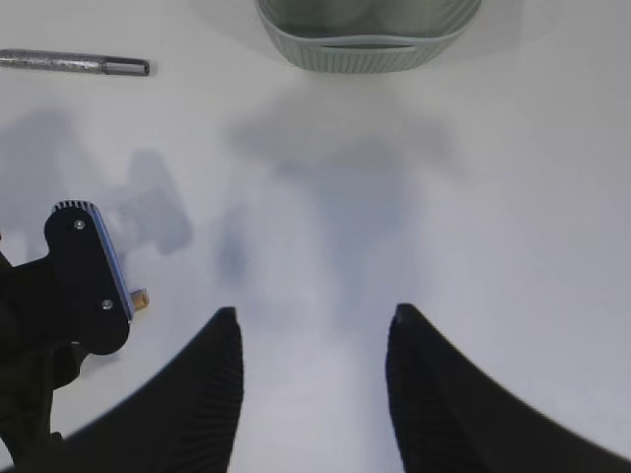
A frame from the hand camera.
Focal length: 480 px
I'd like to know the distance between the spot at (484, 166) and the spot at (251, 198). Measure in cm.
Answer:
~18.9 centimetres.
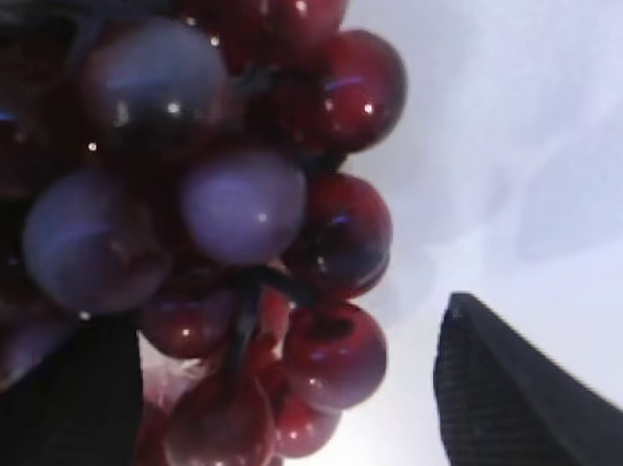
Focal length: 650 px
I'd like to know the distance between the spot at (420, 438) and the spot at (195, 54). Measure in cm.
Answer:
~12.1 centimetres.
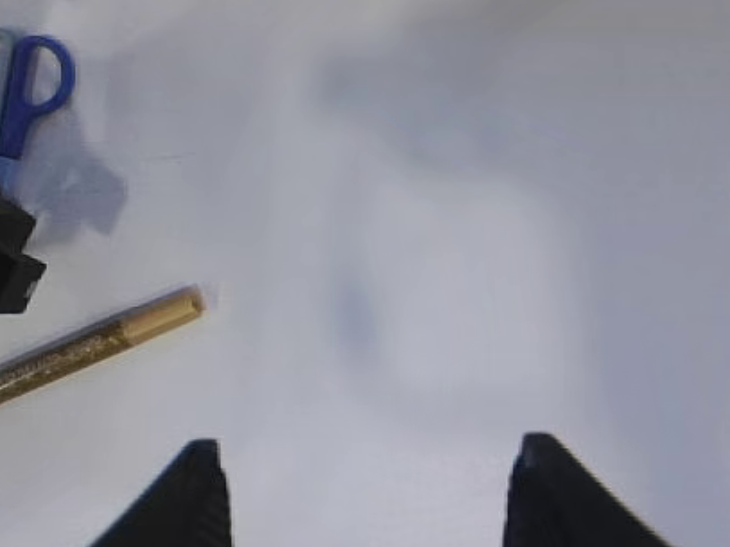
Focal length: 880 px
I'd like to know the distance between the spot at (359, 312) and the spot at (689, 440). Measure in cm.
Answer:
~14.0 centimetres.
